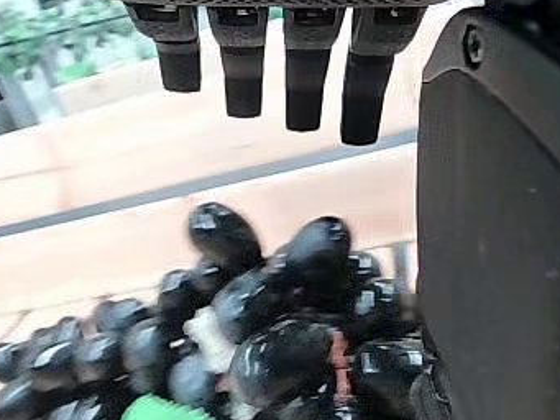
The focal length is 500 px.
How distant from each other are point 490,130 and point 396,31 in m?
0.060

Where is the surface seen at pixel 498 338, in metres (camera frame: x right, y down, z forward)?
(0.033, 0.019, 0.080)

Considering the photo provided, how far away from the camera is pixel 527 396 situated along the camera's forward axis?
7.7cm

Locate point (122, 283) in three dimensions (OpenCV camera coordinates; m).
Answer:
(-0.119, 0.054, 0.380)

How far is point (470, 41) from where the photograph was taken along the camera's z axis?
69 mm

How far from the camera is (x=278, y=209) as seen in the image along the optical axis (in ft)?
1.078

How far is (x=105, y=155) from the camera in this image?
1.116 ft

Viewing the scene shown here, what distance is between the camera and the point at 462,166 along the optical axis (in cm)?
7.8

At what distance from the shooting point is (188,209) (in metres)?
0.345

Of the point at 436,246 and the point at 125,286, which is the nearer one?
the point at 436,246

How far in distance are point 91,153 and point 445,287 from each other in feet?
0.990

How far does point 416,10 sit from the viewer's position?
0.101 meters

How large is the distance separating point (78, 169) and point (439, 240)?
0.312m

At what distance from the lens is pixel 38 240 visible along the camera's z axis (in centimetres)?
38.2

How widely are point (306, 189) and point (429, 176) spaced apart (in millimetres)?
227

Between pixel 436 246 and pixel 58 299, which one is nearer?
pixel 436 246

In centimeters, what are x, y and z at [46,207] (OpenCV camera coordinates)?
(-17.4, -0.2, 36.9)

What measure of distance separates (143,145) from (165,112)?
30mm

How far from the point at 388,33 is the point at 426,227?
0.171 feet

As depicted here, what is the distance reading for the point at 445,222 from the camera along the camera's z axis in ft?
0.289

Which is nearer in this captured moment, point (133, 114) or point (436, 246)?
point (436, 246)
